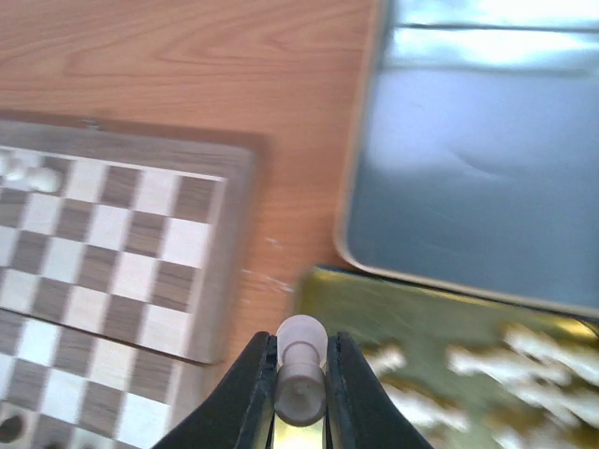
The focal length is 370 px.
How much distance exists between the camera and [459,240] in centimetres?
23.4

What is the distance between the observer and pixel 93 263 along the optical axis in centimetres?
25.7

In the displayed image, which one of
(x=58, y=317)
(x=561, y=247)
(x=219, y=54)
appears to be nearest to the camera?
(x=561, y=247)

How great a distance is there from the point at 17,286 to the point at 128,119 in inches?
6.03

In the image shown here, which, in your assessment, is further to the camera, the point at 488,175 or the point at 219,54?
the point at 219,54

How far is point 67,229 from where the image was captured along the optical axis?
267 mm

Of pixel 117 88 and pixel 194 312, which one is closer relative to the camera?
pixel 194 312

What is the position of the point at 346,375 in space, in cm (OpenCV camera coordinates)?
(0.9, 2.8, 6.7)

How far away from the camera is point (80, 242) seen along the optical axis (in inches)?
10.35

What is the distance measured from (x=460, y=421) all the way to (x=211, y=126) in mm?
260

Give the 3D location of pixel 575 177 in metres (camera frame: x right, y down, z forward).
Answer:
(0.173, -0.029, 0.227)

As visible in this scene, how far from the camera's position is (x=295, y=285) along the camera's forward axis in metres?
0.251

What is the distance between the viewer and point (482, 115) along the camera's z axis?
0.245 metres

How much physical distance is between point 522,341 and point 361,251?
10.4cm

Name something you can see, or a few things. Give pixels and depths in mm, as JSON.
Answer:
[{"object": "board", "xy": [112, 253], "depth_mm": 256}, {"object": "gold tin", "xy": [412, 313], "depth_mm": 230}, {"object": "silver lid", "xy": [477, 168], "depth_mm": 240}]

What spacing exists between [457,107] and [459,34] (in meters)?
0.055

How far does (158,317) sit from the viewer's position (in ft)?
0.788

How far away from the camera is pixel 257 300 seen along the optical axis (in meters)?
0.255
